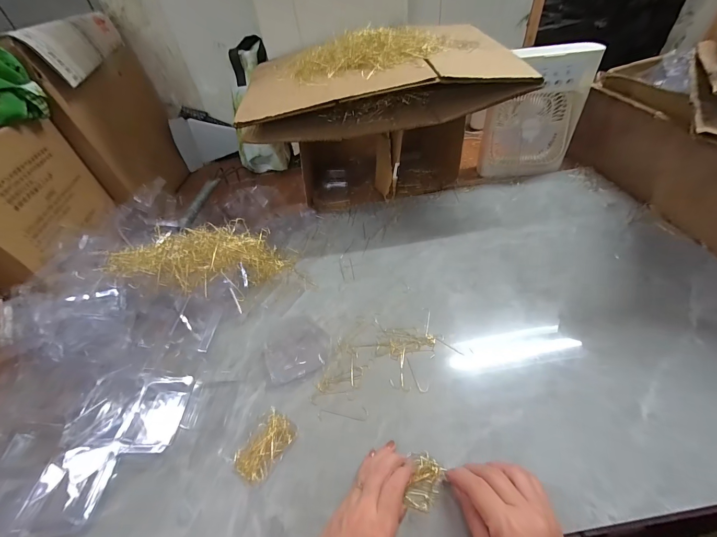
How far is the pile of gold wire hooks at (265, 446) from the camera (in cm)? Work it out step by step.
Edge pixels: (288, 418), (241, 478)
Real span ~ 9.0 cm
Apparent span = sqrt((288 - 241)**2 + (478 - 418)**2) = 76 px
Focal length ~ 310 px
Depth = focal length * real span / apparent span = 310 * 9.0 / 76 = 36.7 cm
